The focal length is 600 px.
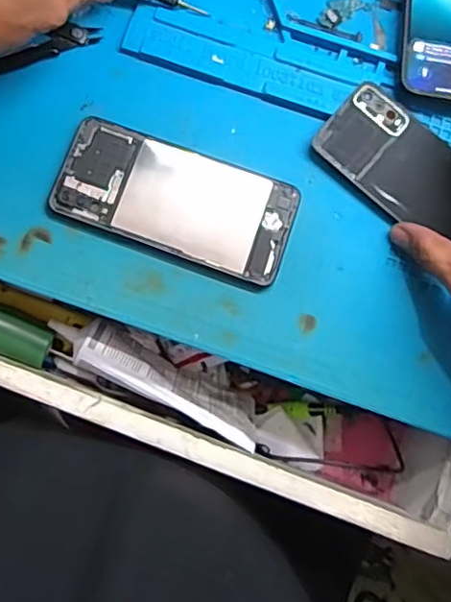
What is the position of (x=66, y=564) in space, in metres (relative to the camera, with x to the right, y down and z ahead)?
(-0.075, 0.120, 0.303)

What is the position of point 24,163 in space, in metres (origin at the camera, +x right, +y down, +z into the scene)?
(-0.142, -0.097, 0.409)

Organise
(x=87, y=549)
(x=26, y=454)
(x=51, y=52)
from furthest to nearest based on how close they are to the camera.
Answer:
1. (x=51, y=52)
2. (x=26, y=454)
3. (x=87, y=549)

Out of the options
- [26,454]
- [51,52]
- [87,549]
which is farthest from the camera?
[51,52]

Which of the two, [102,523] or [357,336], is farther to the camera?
[357,336]

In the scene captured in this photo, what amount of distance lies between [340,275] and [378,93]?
137mm

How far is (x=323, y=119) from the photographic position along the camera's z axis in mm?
427

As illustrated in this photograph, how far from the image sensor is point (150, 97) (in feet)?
1.38

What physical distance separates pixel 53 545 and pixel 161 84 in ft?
0.99

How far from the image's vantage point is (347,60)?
439mm

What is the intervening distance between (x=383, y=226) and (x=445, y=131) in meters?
0.09

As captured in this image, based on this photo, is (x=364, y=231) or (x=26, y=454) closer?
(x=26, y=454)

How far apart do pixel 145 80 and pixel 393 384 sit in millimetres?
272

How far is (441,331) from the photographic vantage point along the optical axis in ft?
1.39

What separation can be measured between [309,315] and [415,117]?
0.543ft

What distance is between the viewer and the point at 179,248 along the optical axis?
0.40 meters

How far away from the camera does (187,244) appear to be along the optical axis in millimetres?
405

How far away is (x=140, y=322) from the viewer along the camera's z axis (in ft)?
1.34

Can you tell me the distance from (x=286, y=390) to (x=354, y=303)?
127 mm

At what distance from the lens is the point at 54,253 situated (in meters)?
0.41

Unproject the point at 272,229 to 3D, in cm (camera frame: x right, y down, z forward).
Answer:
(3.2, -5.0, 41.4)

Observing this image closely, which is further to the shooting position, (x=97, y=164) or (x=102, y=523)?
(x=97, y=164)

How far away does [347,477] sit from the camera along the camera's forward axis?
1.687ft
